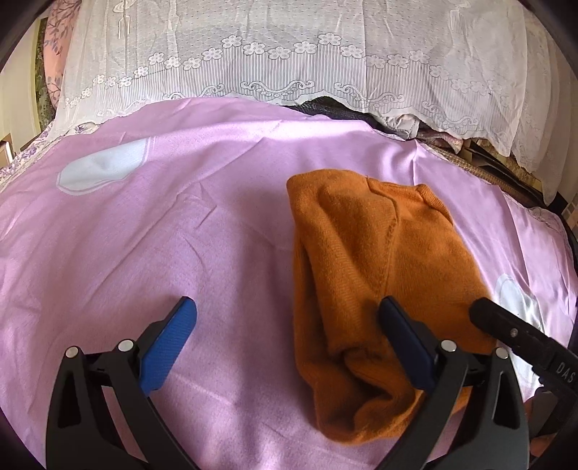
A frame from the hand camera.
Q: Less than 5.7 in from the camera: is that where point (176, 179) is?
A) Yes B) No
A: B
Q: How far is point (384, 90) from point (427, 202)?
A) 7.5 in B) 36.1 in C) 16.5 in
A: C
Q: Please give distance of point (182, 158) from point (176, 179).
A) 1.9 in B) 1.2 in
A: A
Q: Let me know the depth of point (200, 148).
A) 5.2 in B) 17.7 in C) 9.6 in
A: C
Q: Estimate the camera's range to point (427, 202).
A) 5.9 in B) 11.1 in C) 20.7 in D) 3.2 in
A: A
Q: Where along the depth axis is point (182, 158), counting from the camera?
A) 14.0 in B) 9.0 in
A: B
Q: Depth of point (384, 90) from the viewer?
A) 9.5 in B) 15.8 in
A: B
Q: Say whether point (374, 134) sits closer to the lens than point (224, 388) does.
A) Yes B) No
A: B
